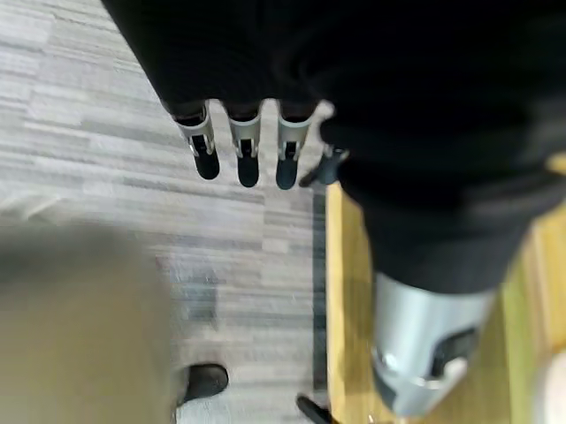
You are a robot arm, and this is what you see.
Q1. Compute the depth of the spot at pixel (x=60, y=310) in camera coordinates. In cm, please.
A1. 12.8

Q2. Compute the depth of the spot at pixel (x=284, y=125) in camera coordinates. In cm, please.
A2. 11.8

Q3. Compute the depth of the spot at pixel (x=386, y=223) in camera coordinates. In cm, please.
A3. 6.6

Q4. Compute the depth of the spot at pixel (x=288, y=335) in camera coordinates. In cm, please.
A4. 64.5

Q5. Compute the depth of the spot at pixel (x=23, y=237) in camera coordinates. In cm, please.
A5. 13.9

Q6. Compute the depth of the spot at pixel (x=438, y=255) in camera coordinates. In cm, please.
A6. 6.3

